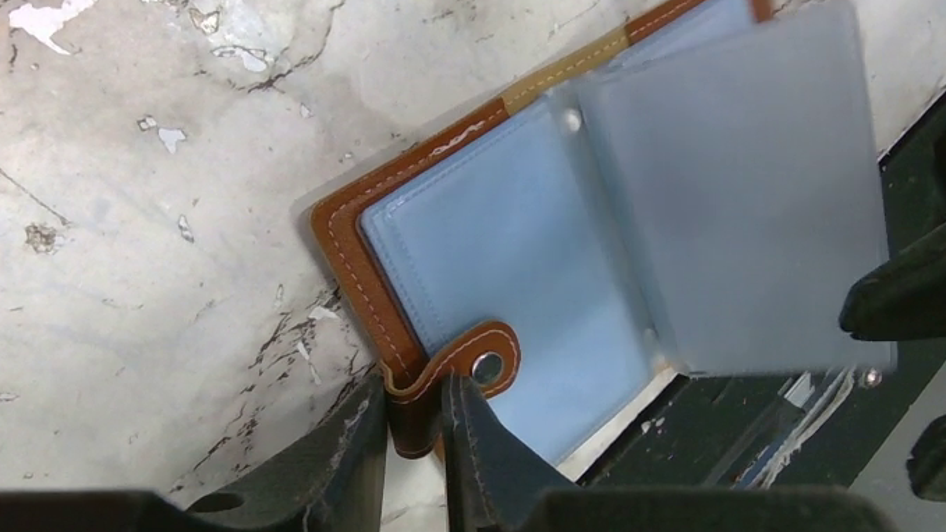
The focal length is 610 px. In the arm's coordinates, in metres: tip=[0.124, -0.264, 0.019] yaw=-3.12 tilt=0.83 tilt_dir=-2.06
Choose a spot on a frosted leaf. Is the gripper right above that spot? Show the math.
Frosted leaf: at (743, 194)
Where the gripper would land: (418, 388)
Gap right in the picture ≈ 0.074 m
Gap up in the picture ≈ 0.048 m
Picture right, in the arm's axes = (cos(yaw), sin(yaw)) = (cos(-3.12), sin(-3.12)) = (-1.000, -0.022)
Picture up, in the arm's axes = (-sin(yaw), cos(yaw)) = (0.022, -1.000)
Move = gap right * picture right + gap up * picture up = 0.074 * (-1.000, -0.022) + 0.048 * (0.022, -1.000) = (-0.073, -0.050) m
New position = tip + move = (0.124, -0.264) + (-0.073, -0.050) = (0.051, -0.314) m
Length of the move = sqrt((-0.073)^2 + (-0.050)^2) = 0.088 m
Lined up (within 0.02 m)? 0.088 >= 0.02, so no
